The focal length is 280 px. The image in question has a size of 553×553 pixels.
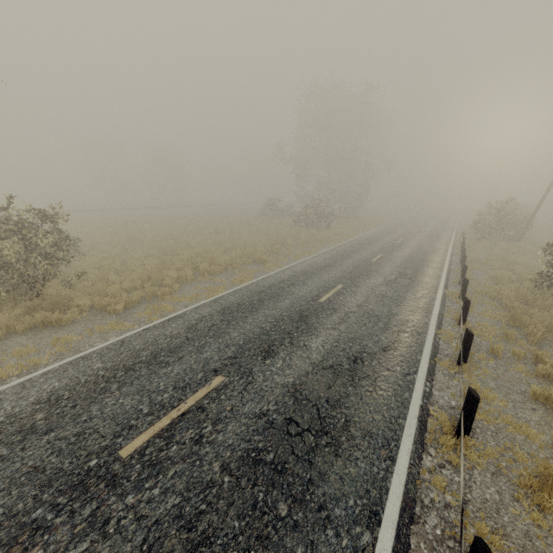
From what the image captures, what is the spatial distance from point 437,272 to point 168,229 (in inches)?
887

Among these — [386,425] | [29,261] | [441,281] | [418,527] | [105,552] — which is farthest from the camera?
[441,281]

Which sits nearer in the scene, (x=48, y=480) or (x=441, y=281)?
(x=48, y=480)

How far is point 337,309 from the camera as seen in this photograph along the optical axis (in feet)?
31.2

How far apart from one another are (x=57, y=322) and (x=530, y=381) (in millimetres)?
12941

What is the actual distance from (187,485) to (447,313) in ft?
32.2

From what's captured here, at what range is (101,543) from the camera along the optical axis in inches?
125

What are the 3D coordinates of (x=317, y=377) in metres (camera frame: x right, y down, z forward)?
(0.91, 2.23, 6.12)

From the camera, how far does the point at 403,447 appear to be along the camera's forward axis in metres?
4.61

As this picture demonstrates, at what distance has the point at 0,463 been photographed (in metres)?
4.07

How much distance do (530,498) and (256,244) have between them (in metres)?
18.1

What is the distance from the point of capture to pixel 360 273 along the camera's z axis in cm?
1366

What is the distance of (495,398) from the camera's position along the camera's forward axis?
19.5 ft

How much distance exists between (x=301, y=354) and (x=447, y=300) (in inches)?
304

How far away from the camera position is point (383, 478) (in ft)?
13.4

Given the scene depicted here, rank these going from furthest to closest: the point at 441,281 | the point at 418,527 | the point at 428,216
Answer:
the point at 428,216 → the point at 441,281 → the point at 418,527

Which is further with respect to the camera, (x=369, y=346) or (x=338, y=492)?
(x=369, y=346)

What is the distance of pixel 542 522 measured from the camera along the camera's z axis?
12.1 feet

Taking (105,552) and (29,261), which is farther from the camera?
(29,261)

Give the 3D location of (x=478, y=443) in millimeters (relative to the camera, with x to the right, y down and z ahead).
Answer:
(3526, 2922, 4832)

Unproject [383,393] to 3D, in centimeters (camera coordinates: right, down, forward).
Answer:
(222, 244, 576)

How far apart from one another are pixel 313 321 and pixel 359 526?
5400 mm
